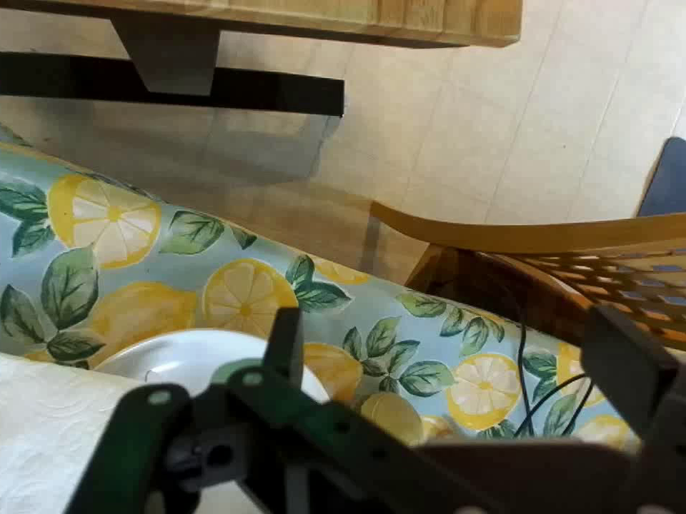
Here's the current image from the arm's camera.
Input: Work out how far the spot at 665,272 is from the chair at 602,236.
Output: 11.6 centimetres
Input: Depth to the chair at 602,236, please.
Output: 55.2 centimetres
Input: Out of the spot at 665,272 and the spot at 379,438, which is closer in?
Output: The spot at 379,438
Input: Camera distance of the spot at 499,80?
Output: 124.2 centimetres
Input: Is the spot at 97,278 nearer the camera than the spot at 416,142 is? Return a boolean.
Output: True
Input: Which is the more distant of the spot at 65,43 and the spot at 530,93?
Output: The spot at 530,93
